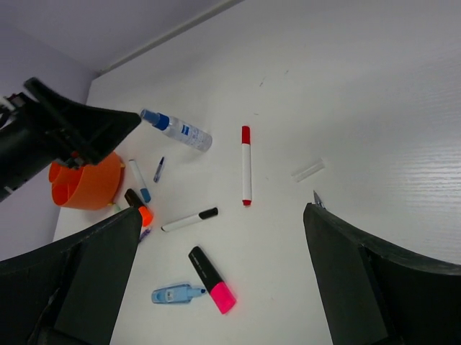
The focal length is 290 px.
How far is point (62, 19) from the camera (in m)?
0.701
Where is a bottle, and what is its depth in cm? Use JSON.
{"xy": [175, 129], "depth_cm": 42.1}
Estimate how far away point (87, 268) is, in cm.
9.4
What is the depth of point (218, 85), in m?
0.505
